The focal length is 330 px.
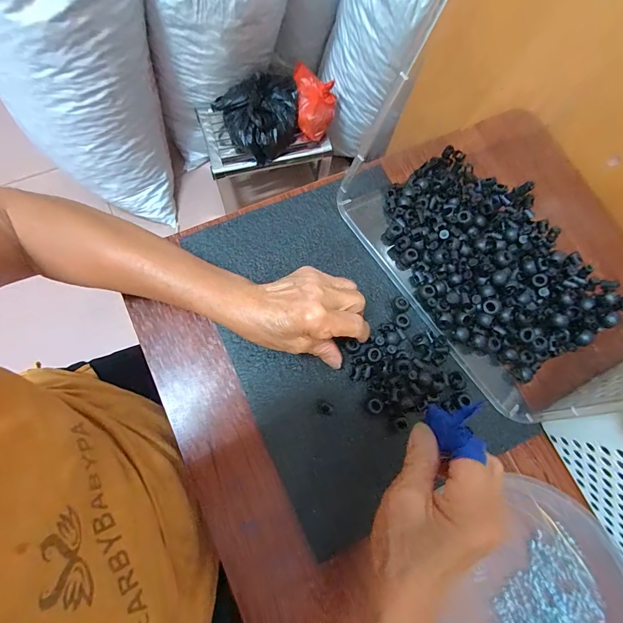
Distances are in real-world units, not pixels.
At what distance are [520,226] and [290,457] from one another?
34.0 cm

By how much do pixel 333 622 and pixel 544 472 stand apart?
9.55 inches

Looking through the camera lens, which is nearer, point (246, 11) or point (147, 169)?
point (246, 11)

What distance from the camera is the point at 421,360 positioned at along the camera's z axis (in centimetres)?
34.0

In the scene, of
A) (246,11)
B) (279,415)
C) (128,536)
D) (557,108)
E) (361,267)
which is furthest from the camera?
(246,11)

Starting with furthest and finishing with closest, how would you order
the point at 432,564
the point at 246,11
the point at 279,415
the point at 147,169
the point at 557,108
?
1. the point at 147,169
2. the point at 246,11
3. the point at 557,108
4. the point at 279,415
5. the point at 432,564

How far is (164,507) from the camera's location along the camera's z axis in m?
0.30

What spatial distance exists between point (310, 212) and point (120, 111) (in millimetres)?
593

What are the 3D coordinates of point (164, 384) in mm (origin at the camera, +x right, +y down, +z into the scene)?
(-147, 73, 333)

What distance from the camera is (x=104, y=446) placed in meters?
0.28

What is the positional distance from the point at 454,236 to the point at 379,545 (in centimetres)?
29.2

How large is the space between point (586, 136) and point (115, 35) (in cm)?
76.5

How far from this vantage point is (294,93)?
29.93 inches

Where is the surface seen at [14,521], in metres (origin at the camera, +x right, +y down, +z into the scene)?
(-0.166, 0.118, 0.187)

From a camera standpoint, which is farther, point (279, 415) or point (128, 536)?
point (279, 415)

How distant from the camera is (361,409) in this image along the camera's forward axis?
324 millimetres

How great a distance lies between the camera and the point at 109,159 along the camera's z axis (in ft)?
2.51

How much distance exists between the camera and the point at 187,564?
0.997ft

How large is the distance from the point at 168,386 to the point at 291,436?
0.13 metres

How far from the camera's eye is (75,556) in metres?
0.21

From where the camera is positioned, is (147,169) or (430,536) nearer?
(430,536)

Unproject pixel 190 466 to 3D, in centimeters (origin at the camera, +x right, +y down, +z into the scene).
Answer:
(-12.1, 15.5, 33.4)

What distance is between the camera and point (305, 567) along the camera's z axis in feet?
0.97
